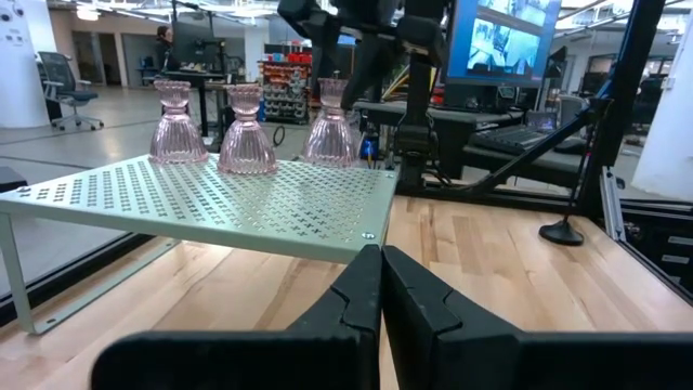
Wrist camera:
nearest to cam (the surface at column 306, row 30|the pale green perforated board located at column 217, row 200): The pale green perforated board located at column 217, row 200.
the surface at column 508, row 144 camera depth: 112.0 centimeters.
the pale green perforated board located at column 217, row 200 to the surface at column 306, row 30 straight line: 20.7 centimeters.
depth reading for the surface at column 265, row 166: 38.7 centimeters.
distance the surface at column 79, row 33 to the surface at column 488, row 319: 555.5 centimeters.
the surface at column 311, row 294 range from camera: 40.0 centimeters.
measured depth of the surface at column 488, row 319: 6.2 centimeters.
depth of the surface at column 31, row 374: 29.5 centimeters.
